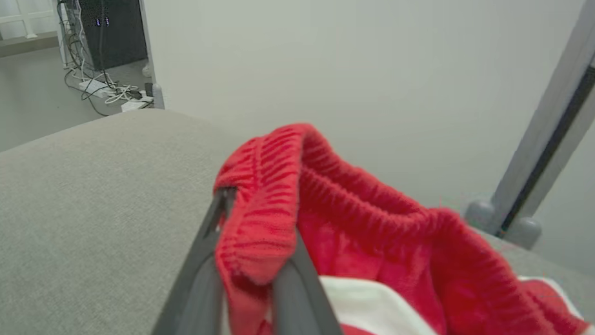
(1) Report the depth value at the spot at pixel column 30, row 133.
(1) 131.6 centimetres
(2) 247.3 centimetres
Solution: (1)
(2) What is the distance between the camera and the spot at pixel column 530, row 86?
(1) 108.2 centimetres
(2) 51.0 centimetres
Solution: (2)
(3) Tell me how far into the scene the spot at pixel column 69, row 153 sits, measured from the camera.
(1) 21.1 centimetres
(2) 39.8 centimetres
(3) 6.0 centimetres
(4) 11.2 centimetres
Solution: (2)
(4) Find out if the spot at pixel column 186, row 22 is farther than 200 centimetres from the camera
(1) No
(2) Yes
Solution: (1)
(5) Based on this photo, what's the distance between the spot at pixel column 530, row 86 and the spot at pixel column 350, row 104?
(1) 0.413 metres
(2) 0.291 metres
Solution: (2)
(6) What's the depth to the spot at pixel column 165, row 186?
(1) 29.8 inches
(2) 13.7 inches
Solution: (2)
